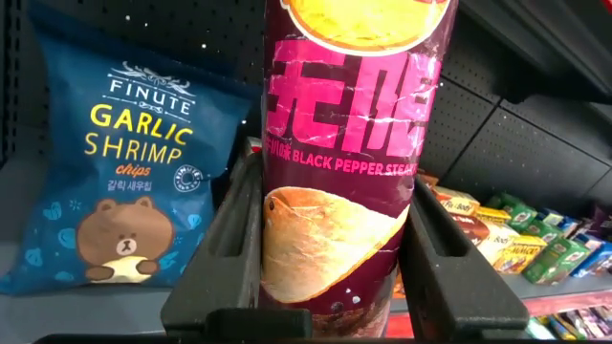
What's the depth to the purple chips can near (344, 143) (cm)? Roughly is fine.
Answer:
8 cm
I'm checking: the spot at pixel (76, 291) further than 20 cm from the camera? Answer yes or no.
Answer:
Yes
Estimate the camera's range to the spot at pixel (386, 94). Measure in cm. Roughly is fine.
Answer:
8 cm
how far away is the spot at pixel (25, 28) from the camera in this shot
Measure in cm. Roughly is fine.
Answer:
34 cm
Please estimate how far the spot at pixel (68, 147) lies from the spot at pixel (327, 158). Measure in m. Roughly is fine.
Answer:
0.27 m
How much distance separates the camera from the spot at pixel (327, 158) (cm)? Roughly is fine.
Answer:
8 cm
